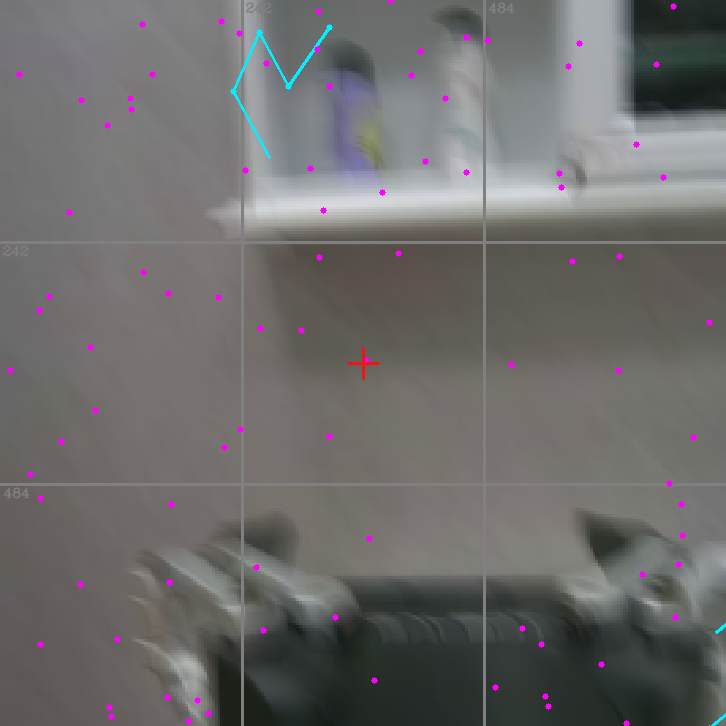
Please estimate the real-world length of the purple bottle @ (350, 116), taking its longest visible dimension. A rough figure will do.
120 mm

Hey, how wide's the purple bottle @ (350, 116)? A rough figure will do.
35 mm

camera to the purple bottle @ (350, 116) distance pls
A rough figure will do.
554 mm

